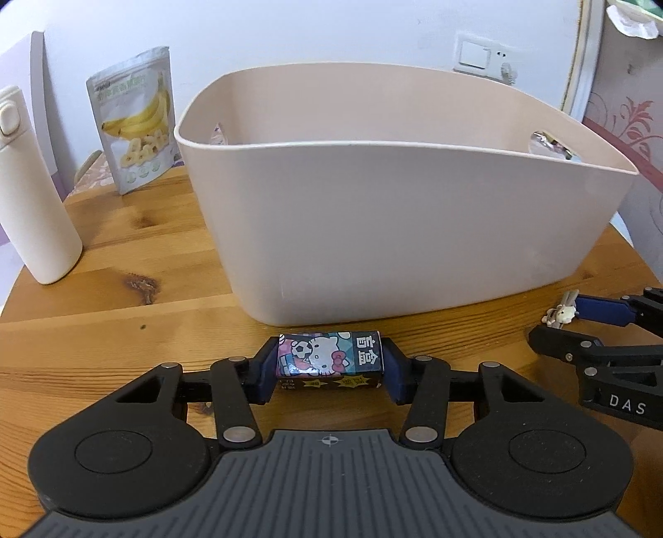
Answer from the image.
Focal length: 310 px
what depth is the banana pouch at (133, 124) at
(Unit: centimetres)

Estimated at 26.0 centimetres.

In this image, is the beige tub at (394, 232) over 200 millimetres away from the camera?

no

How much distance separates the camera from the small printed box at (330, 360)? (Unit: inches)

I'd estimate 5.3 inches.

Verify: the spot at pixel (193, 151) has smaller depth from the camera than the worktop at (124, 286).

yes

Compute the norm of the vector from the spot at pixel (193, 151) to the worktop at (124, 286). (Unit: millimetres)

~167 millimetres

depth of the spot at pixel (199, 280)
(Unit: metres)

0.208 metres from the camera.

